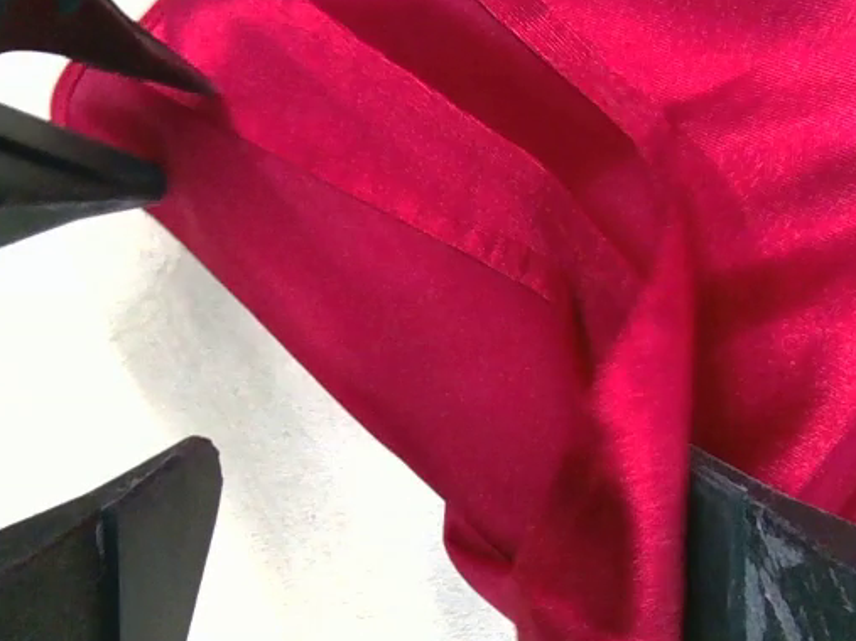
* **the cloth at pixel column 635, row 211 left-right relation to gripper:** right
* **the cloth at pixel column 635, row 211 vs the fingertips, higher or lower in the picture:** higher
